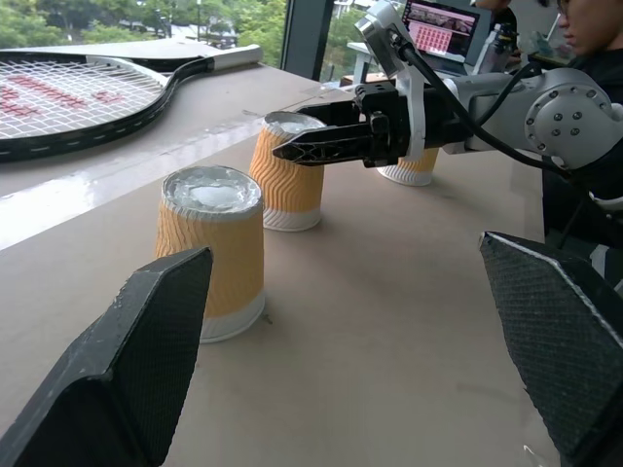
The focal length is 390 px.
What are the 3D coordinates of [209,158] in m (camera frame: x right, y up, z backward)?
(-0.107, 0.079, -0.399)

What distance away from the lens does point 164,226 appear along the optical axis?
7.40 inches

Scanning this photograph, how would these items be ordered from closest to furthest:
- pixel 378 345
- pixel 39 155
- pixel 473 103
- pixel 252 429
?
1. pixel 252 429
2. pixel 378 345
3. pixel 473 103
4. pixel 39 155

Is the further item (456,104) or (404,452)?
(456,104)

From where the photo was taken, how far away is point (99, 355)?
0.190 ft

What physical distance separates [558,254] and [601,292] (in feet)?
0.038

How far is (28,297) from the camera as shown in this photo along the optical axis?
21.5cm

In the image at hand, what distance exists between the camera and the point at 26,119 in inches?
14.54

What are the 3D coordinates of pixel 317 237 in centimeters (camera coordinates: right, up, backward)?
(0.4, -0.3, -32.4)

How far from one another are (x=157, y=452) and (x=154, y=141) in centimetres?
39.2

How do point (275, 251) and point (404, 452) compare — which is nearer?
point (404, 452)

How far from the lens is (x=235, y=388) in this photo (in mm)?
197

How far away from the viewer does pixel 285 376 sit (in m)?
0.210

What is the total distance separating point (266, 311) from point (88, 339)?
0.188 m

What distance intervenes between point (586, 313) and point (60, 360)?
85 millimetres

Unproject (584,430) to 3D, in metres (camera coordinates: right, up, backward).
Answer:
(0.046, -0.033, -0.064)

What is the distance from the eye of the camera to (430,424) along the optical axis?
0.202m

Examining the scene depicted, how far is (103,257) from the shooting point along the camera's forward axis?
0.254m

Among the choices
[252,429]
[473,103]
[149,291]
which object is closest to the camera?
[149,291]

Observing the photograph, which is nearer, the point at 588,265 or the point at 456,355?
the point at 588,265

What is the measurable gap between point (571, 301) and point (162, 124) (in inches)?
18.09

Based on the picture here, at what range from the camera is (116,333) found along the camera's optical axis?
0.061 meters

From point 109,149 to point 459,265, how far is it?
347 millimetres
